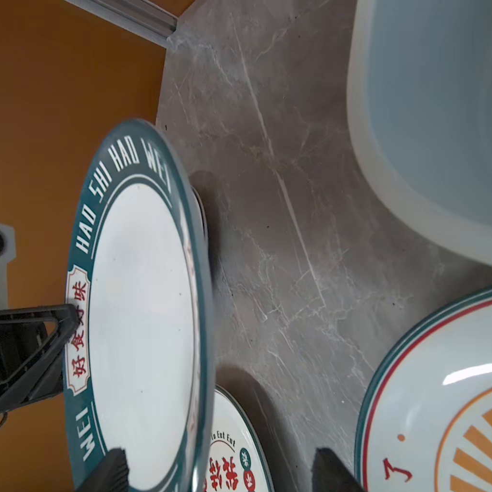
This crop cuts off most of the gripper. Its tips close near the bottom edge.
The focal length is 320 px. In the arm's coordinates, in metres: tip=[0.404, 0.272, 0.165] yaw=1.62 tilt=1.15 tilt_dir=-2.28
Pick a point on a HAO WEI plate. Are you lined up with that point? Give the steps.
HAO WEI plate: at (137, 283)
Going straight down, the gripper lands at: (214, 465)
Error right in the picture ≈ -0.070 m
Error up in the picture ≈ 0.063 m
Picture right, in the arm's axes = (cos(yaw), sin(yaw)) = (cos(1.62), sin(1.62)) = (-0.049, 0.999)
Picture up, in the arm's axes = (-sin(yaw), cos(yaw)) = (-0.999, -0.049)
Move = error right × picture right + error up × picture up = -0.070 × (-0.049, 0.999) + 0.063 × (-0.999, -0.049) = (-0.060, -0.073) m
Target = tip + move = (0.404, 0.272) + (-0.060, -0.073) = (0.344, 0.199) m
Length of the move = √((-0.060)² + (-0.073)²) = 0.094 m
Lined up (within 0.02 m)? 0.094 ≥ 0.02, so no
